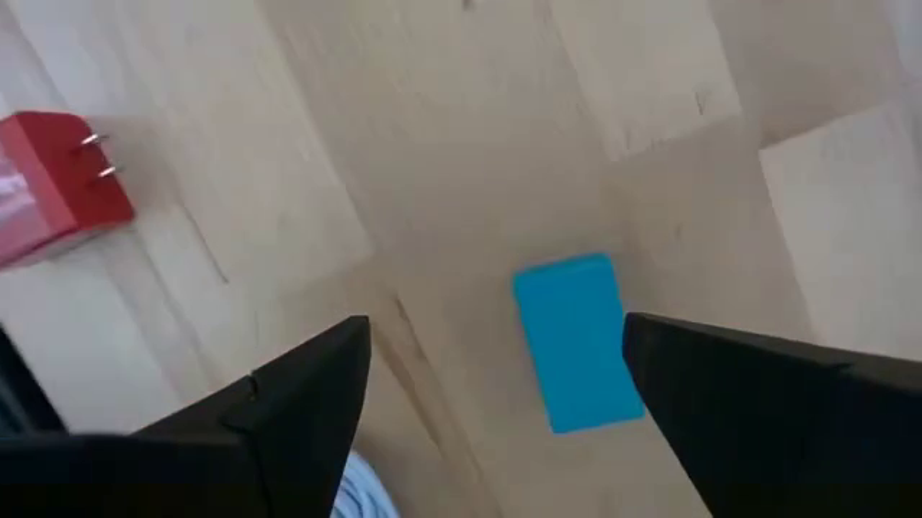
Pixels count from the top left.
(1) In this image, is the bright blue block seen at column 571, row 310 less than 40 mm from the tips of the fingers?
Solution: No
